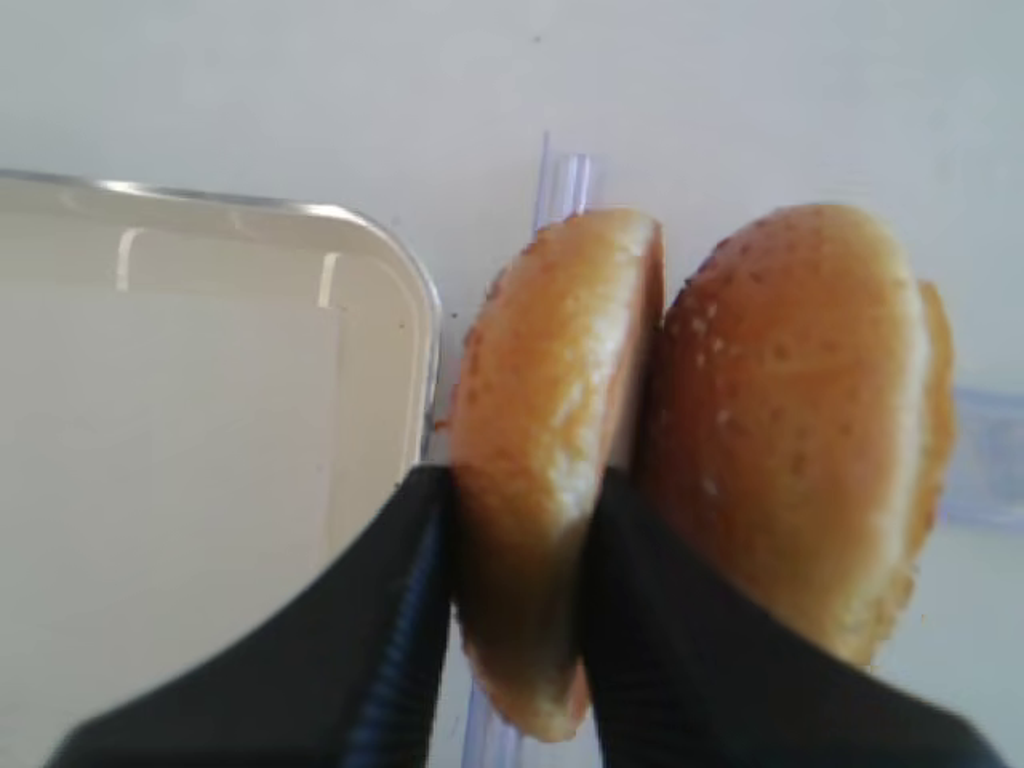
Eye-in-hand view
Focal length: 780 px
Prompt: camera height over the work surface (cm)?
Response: 20.4

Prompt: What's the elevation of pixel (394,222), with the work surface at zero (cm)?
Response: 0.0

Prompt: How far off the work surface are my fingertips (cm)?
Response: 8.5

